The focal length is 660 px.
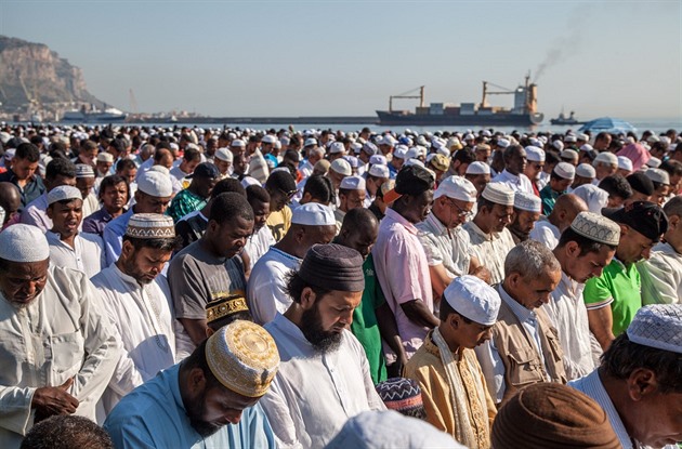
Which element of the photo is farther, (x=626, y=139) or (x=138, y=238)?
(x=626, y=139)

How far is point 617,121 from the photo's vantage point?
28.6 meters

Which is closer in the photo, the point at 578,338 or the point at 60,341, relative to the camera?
the point at 60,341

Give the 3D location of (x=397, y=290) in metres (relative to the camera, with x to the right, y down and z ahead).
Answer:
(0.37, 0.43, 4.30)

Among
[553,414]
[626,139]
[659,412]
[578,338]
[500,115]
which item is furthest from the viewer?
[500,115]

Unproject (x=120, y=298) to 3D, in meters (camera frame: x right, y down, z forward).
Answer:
(-1.12, 0.37, 3.33)

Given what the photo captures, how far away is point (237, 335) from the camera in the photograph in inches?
84.8

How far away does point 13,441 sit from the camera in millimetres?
2660

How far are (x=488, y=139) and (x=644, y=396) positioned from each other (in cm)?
1527

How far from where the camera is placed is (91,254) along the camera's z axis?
191 inches

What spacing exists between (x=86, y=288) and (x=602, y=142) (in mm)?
13298

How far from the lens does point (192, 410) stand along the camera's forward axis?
7.25 feet

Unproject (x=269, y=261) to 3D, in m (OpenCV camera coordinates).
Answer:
(-0.41, 0.21, 3.77)

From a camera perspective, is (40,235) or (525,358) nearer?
(40,235)

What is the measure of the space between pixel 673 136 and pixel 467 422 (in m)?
18.0

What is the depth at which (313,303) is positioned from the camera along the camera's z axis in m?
2.84

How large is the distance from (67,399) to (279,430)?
0.87m

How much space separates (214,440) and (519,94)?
3046 inches

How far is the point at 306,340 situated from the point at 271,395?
29cm

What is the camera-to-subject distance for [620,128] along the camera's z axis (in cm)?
2683

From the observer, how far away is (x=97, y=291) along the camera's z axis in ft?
10.5

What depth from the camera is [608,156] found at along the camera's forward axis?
9.45 meters

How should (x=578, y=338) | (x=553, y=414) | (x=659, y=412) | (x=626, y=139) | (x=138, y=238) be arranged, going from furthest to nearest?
(x=626, y=139) → (x=578, y=338) → (x=138, y=238) → (x=659, y=412) → (x=553, y=414)
